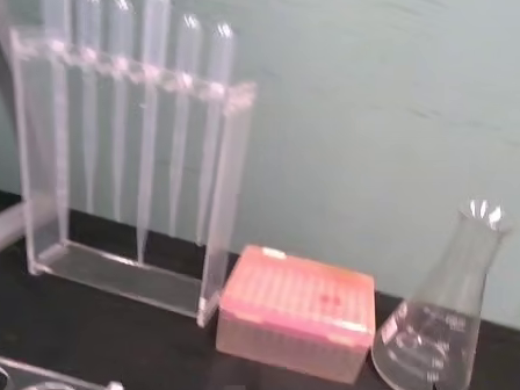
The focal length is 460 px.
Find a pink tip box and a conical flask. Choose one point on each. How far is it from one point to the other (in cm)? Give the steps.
Pink tip box: pixel (296, 313), depth ≈ 33.1 cm
Conical flask: pixel (439, 326), depth ≈ 33.2 cm
Difference in the image plane ≈ 10.4 cm
Depth difference = 33.2 - 33.1 = 0.1 cm
Total distance = √(difference in the image plane² + depth difference²) = √(10.4² + 0.1²) = 10.4 cm
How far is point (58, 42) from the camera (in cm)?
30.8
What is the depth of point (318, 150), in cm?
73.0
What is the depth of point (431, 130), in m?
0.692
